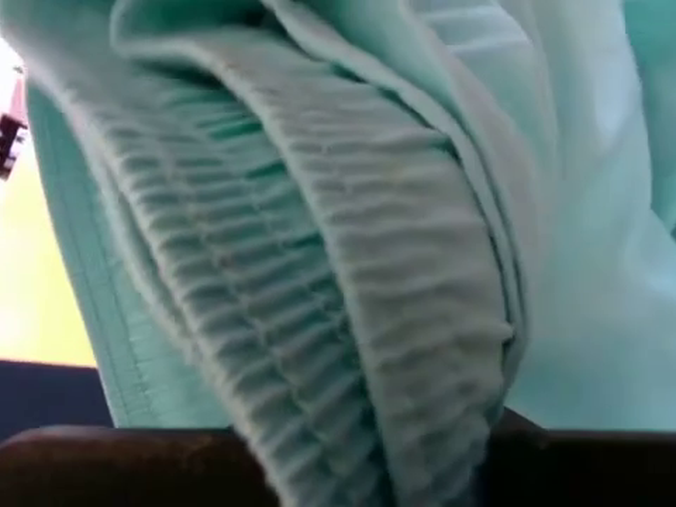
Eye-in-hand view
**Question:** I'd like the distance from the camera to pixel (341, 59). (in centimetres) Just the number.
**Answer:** 8.1

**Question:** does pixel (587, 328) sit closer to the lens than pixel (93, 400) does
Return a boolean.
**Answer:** True

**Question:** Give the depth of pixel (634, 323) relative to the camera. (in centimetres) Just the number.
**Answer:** 11.4

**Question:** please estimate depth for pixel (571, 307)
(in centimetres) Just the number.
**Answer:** 11.3

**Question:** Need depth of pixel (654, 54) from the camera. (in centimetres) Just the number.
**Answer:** 14.1

